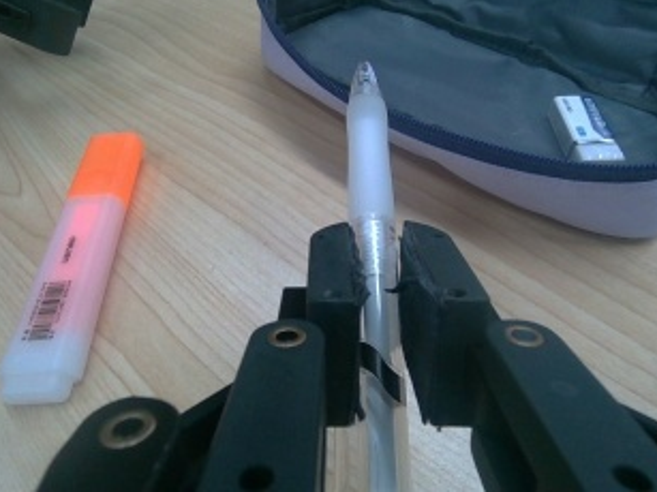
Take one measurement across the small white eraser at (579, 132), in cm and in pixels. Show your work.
Physical size ≈ 2.1 cm
Edges: (559, 143), (605, 120)
Size in the image = √((605 − 559)² + (143 − 120)²) = 51 px
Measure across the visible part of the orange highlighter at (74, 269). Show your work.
Physical size ≈ 2.5 cm
Edges: (43, 257), (105, 281)
Size in the image = √((105 − 43)² + (281 − 257)²) = 66 px
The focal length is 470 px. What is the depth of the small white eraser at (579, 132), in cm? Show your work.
Depth = focal length × physical size ÷ size in the image = 470 × 2.1 ÷ 51 = 19.4 cm
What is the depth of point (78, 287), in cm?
16.6
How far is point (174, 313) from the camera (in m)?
0.174
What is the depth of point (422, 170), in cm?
21.3
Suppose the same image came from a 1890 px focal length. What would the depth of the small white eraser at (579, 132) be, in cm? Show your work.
Depth = focal length × physical size ÷ size in the image = 1890 × 2.1 ÷ 51 = 77.8 cm
